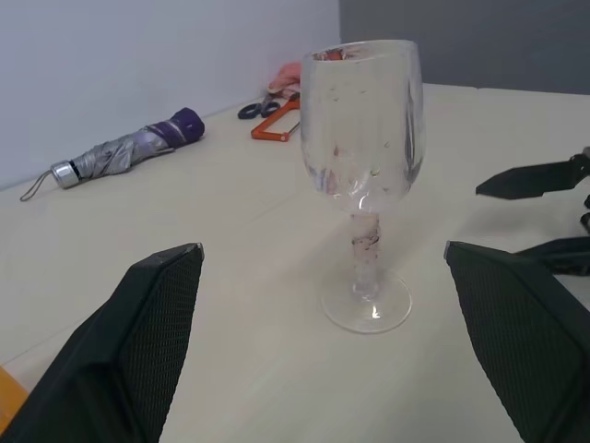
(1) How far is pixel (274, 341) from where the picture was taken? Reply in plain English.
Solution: The depth is 25.7 centimeters.
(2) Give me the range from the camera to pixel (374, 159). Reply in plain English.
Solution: Looks like 17.6 centimeters.
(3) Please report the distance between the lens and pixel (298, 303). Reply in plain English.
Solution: I'd say 28.5 centimeters.
